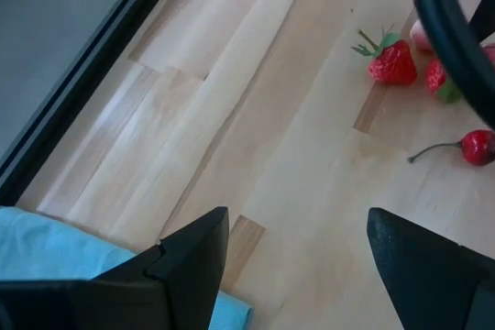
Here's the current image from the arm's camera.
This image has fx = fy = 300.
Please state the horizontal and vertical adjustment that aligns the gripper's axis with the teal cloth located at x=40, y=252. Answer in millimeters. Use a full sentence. In the gripper frame, pointing the fingers straight at the teal cloth located at x=40, y=252 calls for a shift of 193 millimetres to the left and 87 millimetres down.
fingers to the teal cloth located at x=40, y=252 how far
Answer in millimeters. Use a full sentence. From the fingertips, the distance to the teal cloth located at x=40, y=252 comes to 232 millimetres.
